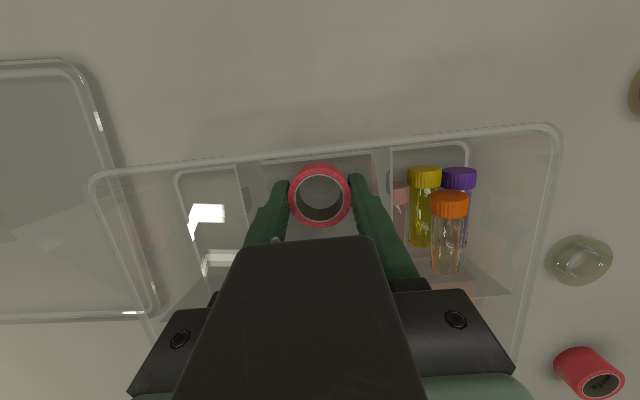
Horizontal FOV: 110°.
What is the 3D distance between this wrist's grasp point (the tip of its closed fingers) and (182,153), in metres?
0.11

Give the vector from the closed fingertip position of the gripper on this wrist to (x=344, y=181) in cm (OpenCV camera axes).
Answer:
(1.7, -0.2, -2.2)

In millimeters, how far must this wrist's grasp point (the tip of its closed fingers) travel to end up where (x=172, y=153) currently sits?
115

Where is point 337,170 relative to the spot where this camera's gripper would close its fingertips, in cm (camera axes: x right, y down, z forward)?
(1.2, -1.0, -1.5)

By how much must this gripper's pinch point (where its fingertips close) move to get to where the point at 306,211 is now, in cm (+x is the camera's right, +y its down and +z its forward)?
(-0.9, 1.8, -0.4)

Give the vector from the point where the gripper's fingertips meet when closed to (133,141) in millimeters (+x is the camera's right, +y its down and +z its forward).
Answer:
(-140, -34, 1)

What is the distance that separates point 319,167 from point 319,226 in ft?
0.14

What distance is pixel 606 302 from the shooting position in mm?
212

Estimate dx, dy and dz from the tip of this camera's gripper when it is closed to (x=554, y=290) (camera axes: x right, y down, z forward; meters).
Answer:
(0.218, 0.094, 0.040)

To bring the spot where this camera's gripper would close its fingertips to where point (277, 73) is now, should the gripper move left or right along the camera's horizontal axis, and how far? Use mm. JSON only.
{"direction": "left", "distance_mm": 29}

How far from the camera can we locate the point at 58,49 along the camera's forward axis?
151 millimetres

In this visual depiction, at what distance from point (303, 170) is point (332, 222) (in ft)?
0.13

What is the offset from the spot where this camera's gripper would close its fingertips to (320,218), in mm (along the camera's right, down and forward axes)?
(1, 23, -9)

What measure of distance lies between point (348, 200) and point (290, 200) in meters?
0.04

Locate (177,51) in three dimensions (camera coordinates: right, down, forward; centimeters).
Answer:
(-9.6, -10.0, 15.1)

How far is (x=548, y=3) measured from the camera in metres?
0.14

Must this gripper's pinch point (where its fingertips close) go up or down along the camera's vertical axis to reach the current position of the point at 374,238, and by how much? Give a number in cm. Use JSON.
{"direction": "down", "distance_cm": 2.7}

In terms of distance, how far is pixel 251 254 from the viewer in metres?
0.05

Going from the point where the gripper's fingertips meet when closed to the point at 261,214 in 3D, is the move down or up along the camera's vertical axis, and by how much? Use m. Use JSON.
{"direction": "down", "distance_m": 0.018}

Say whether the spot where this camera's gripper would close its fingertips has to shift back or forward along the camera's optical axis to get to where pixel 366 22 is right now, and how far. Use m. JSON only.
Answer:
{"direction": "back", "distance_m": 0.023}
